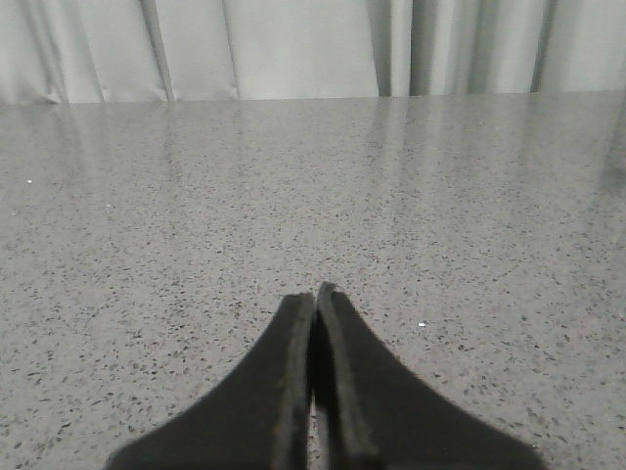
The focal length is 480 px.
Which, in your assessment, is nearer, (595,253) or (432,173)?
(595,253)

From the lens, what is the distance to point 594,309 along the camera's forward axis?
24.0 cm

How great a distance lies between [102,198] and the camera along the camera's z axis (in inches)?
14.73

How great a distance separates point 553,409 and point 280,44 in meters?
0.554

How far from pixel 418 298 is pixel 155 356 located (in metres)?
0.132

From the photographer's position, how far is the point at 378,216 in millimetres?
337

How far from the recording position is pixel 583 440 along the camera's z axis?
173mm

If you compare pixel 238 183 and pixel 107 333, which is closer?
pixel 107 333

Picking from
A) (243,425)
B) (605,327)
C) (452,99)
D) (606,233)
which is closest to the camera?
(243,425)

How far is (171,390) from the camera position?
0.647 ft

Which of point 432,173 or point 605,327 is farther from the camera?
point 432,173

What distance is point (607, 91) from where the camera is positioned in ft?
2.201

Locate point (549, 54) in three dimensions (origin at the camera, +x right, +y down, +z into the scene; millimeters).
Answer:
(338, -228, 695)

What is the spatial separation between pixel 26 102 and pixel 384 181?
0.528m

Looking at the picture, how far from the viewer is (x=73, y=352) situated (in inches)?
8.60

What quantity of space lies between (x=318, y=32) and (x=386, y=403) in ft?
2.006

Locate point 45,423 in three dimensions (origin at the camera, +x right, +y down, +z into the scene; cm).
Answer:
(-10.2, 8.0, 18.4)

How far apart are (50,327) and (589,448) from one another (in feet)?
0.772

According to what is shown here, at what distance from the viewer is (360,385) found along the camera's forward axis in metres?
0.076

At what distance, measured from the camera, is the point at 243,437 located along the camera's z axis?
0.201 feet

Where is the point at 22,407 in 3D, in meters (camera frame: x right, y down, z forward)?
(-0.115, 0.077, 0.190)

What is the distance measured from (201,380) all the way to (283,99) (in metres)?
0.517

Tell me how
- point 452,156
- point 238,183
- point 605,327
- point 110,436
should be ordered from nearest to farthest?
point 110,436, point 605,327, point 238,183, point 452,156
